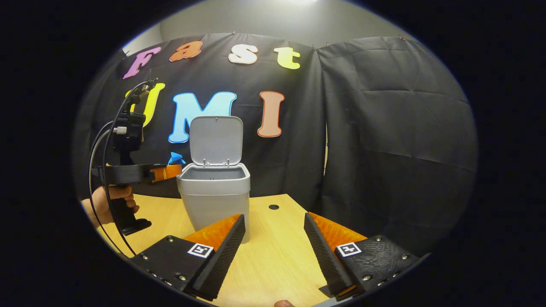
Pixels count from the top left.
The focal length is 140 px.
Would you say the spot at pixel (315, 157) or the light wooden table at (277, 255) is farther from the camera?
The spot at pixel (315, 157)

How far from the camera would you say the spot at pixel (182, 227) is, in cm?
Around 35.2cm

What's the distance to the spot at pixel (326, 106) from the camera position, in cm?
Around 74.2cm

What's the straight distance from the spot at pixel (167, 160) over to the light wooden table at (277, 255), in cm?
Around 69.4cm

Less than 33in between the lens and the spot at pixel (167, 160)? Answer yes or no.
Yes

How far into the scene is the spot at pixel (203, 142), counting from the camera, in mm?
Around 431mm

